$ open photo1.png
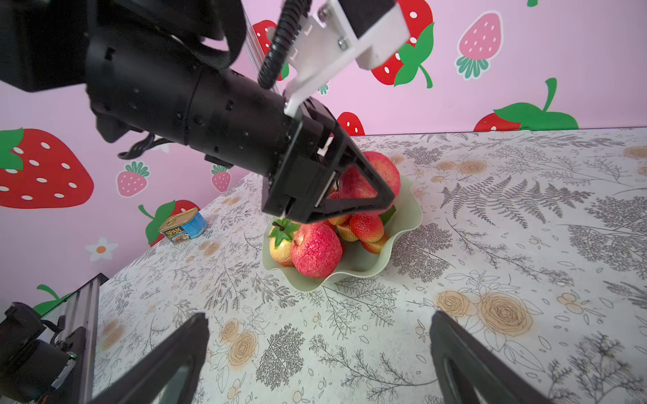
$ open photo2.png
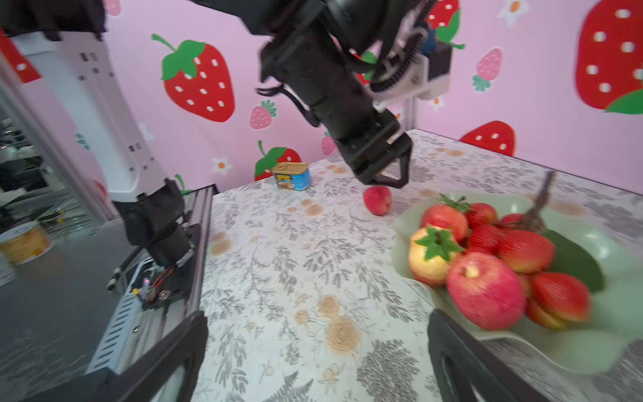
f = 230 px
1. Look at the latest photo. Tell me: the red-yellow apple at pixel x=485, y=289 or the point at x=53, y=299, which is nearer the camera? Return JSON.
{"answer": "red-yellow apple at pixel x=485, y=289"}
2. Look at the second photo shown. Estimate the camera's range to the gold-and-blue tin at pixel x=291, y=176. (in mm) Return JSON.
{"answer_mm": 573}
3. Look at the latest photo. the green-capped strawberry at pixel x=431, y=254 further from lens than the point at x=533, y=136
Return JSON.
{"answer": false}
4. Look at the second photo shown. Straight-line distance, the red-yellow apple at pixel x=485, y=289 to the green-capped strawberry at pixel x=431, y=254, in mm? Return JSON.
{"answer_mm": 54}
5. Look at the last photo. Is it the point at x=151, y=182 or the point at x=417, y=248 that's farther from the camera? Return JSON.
{"answer": "point at x=151, y=182"}
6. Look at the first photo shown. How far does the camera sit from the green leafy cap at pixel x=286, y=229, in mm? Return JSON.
{"answer_mm": 281}
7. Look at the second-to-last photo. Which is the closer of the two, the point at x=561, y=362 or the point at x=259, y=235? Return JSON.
{"answer": "point at x=561, y=362"}
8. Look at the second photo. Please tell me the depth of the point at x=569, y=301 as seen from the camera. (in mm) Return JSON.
{"answer_mm": 189}
